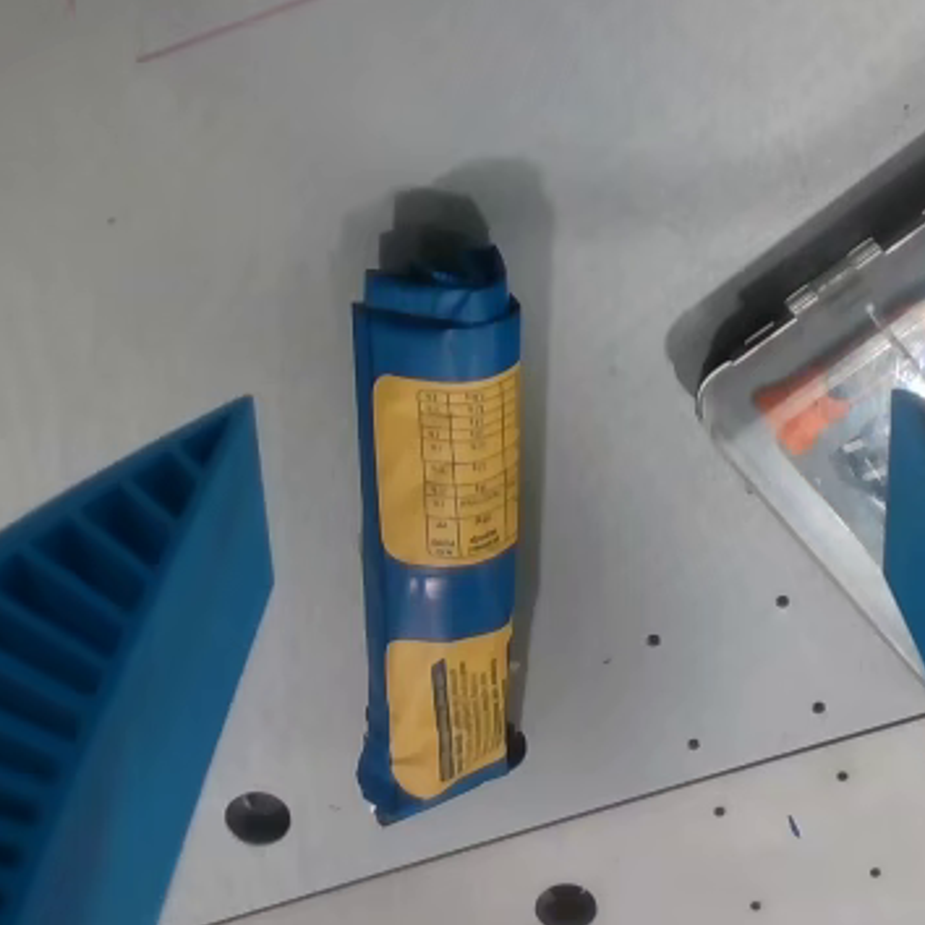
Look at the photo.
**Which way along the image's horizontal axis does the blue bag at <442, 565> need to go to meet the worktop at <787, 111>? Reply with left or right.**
right

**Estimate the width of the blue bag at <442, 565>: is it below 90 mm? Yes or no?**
yes

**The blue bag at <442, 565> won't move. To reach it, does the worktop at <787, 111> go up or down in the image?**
down

